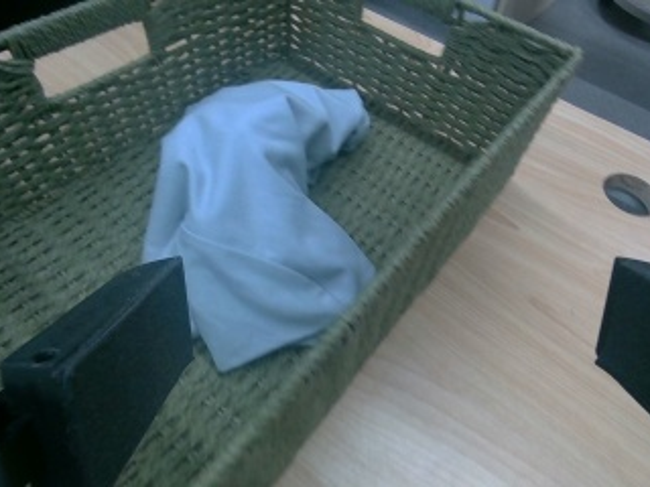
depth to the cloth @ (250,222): 246 millimeters.
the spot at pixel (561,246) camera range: 327 millimeters.
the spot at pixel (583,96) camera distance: 1445 millimeters.
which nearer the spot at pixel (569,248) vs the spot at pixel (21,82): The spot at pixel (21,82).
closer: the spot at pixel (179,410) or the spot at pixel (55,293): The spot at pixel (179,410).
